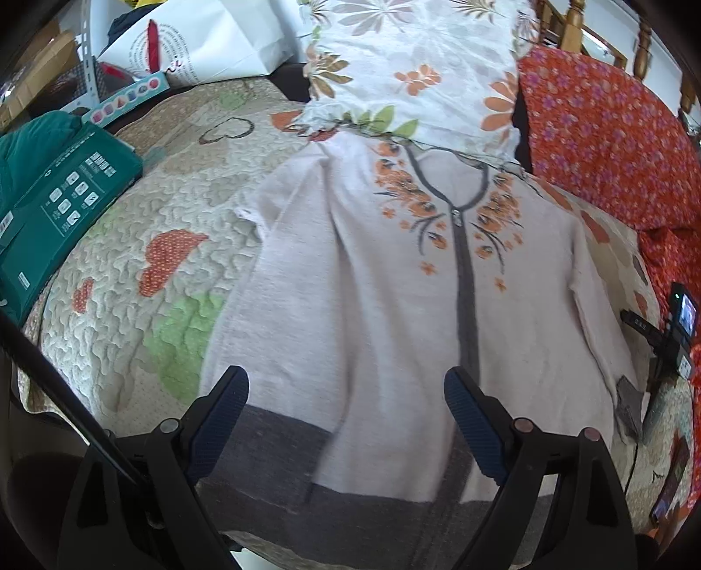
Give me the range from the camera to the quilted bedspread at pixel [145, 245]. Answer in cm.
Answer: Roughly 24.7 centimetres
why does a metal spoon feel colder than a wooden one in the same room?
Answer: metal conducts heat away from your hand faster than wood does.
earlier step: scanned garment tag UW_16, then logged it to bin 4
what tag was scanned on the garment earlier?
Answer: the tag scanned was UW_16.
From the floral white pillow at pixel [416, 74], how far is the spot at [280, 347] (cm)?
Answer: Roughly 47.3 centimetres
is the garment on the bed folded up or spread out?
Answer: spread out flat
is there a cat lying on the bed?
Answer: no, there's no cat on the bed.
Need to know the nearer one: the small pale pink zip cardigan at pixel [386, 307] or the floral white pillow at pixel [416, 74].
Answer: The small pale pink zip cardigan
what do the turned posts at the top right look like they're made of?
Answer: wood, by the look of it
